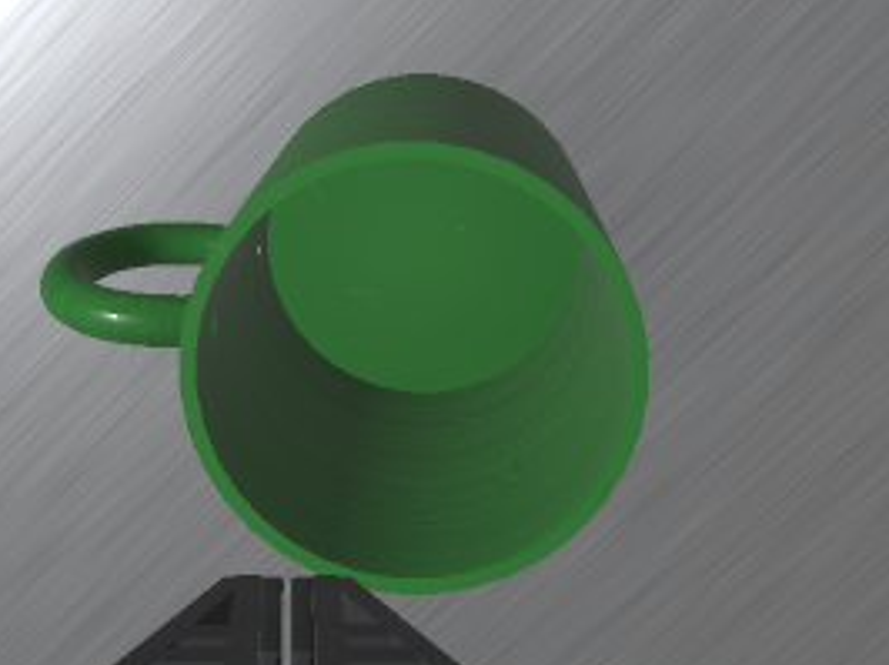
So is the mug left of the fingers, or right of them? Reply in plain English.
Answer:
Relative to the gripper, the mug is on the right.
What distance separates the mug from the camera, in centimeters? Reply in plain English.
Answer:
Judging by eye, the mug is 37.1 cm from the camera.
